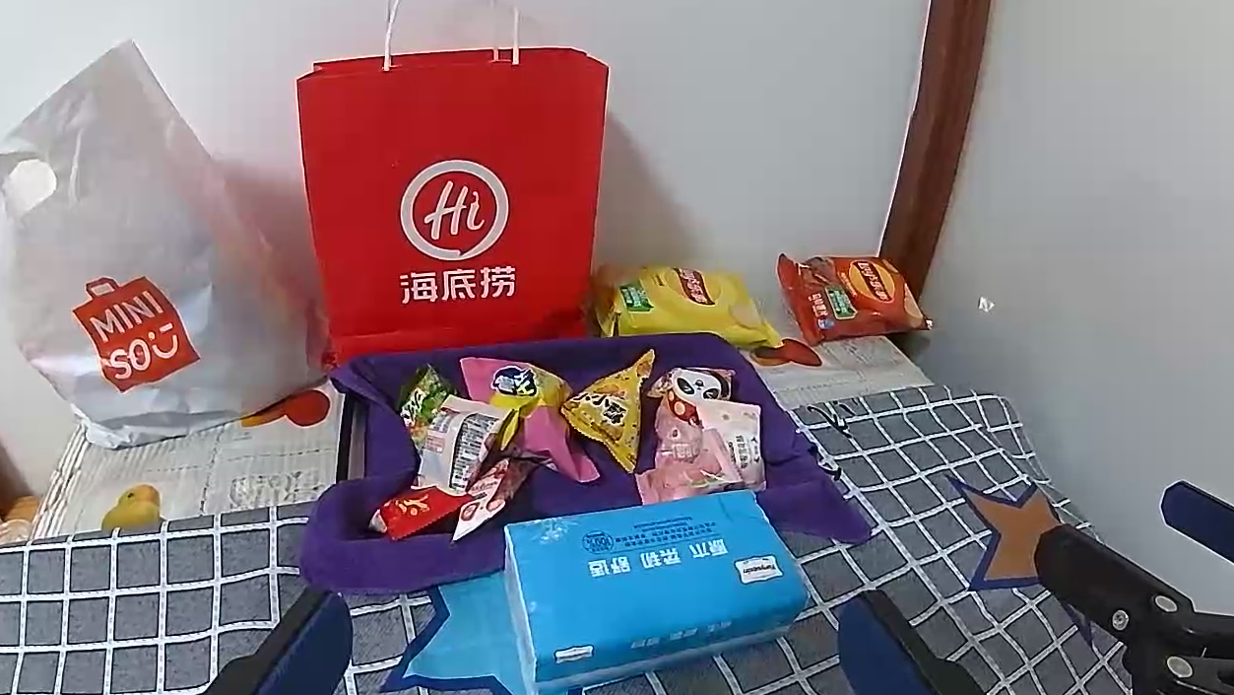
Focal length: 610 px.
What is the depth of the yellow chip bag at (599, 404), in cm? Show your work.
Real size ~ 5.4 cm
Opposite edges: (569, 399), (641, 411)
Size in pixels = sqrt((641 - 569)**2 + (411 - 399)**2) = 73 px
Distance = focal length * real size / size in pixels = 610 * 5.4 / 73 = 45.1 cm
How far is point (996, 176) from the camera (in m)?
0.569
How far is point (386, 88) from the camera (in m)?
0.360
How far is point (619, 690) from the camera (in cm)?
31.7
